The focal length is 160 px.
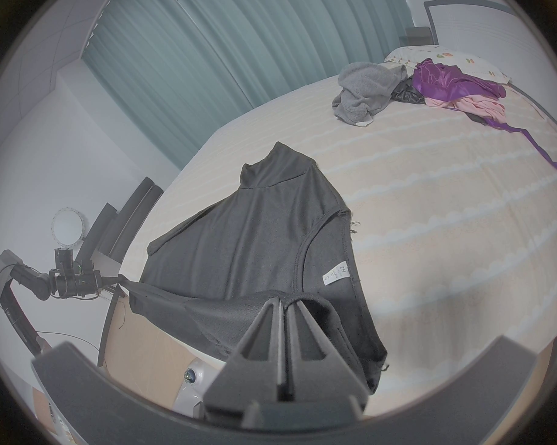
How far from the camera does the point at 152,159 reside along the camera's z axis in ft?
6.056

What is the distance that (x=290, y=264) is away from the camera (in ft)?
0.676

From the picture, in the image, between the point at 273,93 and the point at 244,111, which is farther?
the point at 244,111

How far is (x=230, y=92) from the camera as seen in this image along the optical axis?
4.134 ft

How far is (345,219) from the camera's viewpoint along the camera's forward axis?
0.660ft

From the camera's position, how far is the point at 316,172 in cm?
26.6

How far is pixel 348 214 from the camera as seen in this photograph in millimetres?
203

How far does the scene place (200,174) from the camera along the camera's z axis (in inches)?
25.53

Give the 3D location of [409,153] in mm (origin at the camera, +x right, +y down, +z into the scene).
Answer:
(224, -117, 206)

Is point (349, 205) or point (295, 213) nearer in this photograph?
point (349, 205)

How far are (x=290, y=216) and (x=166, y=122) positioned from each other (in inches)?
94.94

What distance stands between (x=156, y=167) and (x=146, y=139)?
1.547ft

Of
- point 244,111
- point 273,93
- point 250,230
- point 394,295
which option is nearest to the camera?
point 394,295

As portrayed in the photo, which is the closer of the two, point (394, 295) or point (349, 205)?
point (394, 295)

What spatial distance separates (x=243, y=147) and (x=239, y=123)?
0.583 m

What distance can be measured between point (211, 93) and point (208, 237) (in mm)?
1763

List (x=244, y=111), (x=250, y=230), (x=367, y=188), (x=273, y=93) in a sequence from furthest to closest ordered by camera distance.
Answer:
1. (x=244, y=111)
2. (x=273, y=93)
3. (x=250, y=230)
4. (x=367, y=188)

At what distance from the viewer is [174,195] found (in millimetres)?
686

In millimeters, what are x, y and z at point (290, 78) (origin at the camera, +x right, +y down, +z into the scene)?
(105, -1280, 1084)

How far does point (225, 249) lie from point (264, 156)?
0.288 meters

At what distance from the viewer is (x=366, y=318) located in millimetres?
130

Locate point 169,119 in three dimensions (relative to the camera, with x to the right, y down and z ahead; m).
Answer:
(-1.415, -1.328, 1.551)

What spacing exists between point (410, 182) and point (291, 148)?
0.288 meters
